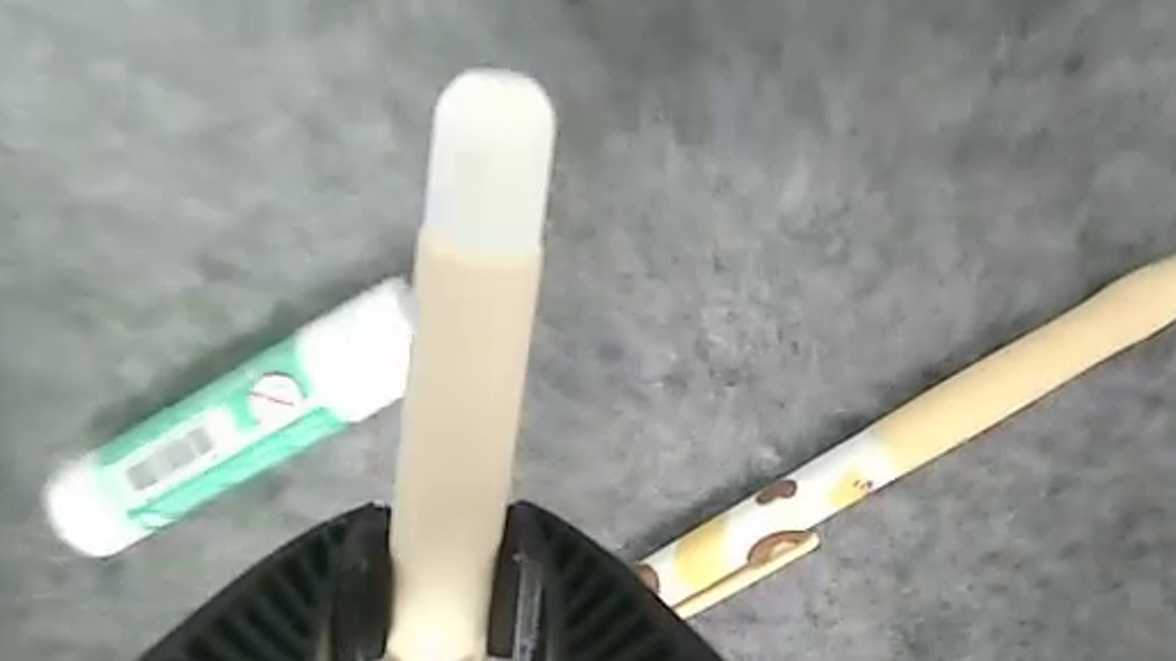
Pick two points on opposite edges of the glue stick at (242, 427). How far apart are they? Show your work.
Physical size ≈ 2.1 cm
Endpoints: (215, 380), (266, 469)
Size in pixels = √((266 - 215)² + (469 - 380)²) = 103 px
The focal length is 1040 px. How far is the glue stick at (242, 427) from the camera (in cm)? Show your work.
Distance from the camera = focal length × physical size / size in pixels = 1040 × 2.1 / 103 = 21.2 cm
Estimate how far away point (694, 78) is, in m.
0.183
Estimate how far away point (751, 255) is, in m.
0.193
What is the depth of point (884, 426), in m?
0.199
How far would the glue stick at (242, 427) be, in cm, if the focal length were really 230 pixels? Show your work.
Distance from the camera = focal length × physical size / size in pixels = 230 × 2.1 / 103 = 4.7 cm
